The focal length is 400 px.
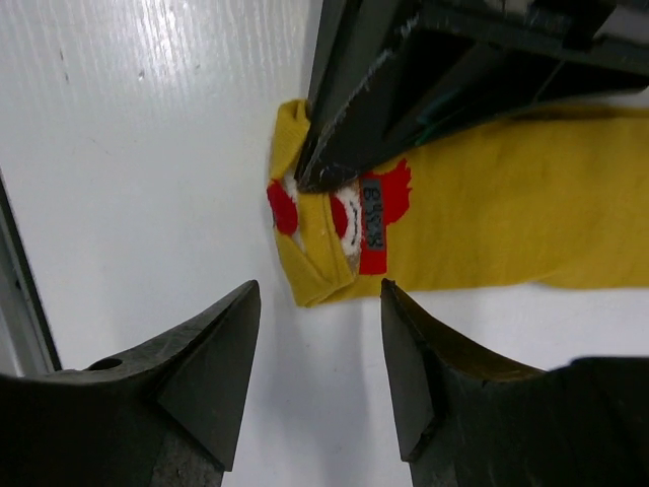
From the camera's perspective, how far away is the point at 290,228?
159mm

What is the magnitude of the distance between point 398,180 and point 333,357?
0.293ft

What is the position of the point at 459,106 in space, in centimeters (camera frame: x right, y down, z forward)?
(4.3, -4.6, 13.4)

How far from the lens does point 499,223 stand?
0.183 meters

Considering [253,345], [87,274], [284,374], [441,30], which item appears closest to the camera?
[441,30]

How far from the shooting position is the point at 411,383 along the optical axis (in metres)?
0.090

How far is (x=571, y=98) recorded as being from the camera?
12.8 centimetres

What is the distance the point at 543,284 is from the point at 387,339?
0.356 feet

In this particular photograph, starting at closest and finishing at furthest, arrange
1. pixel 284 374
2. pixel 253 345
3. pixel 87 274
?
pixel 253 345
pixel 87 274
pixel 284 374

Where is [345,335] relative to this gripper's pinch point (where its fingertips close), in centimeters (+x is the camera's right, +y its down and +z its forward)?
(1.1, 2.6, 4.1)

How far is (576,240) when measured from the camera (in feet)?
0.604

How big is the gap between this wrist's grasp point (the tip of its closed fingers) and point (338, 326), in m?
0.045

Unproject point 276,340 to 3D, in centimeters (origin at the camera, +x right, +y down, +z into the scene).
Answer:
(-2.6, 4.6, 18.6)

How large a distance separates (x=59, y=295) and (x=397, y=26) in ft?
0.558

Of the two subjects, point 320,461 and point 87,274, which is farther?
point 320,461

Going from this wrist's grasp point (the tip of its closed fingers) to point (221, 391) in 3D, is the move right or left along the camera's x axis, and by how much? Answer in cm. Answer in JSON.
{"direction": "left", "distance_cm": 2.3}

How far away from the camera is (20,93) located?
14.9 centimetres

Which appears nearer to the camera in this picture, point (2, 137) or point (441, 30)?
point (441, 30)

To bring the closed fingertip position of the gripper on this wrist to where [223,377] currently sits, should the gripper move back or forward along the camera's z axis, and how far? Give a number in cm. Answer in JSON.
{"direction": "back", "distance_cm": 4.7}

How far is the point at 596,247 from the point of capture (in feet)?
0.615

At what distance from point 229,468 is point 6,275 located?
130mm

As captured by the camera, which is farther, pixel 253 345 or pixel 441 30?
pixel 253 345

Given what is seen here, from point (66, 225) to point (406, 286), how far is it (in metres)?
0.148

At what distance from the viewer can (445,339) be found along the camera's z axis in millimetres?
91

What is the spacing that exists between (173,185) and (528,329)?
18.3cm

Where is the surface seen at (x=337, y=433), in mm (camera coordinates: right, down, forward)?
(2, 99, 204)

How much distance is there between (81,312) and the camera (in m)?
0.172
